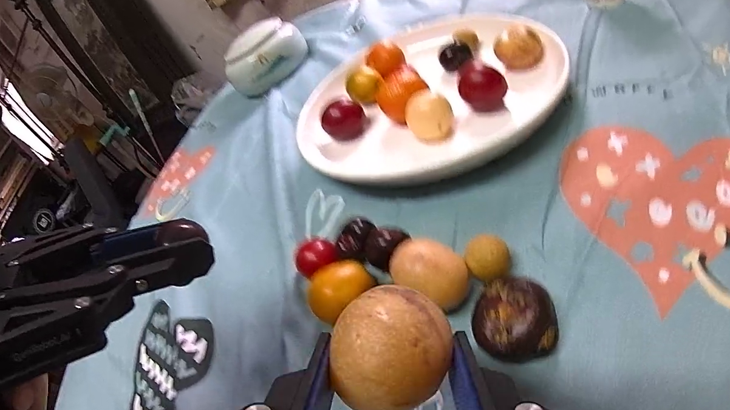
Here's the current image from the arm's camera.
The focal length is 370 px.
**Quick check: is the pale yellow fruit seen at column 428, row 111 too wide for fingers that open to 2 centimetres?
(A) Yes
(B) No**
(A)

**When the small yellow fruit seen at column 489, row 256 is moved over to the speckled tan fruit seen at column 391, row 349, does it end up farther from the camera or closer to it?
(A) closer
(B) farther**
(A)

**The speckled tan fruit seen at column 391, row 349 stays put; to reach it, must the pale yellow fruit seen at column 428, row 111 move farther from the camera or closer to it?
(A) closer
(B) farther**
(A)

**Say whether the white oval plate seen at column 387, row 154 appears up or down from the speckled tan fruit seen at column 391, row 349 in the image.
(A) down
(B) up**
(B)

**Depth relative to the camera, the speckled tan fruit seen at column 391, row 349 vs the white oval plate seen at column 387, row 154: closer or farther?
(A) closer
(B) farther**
(A)

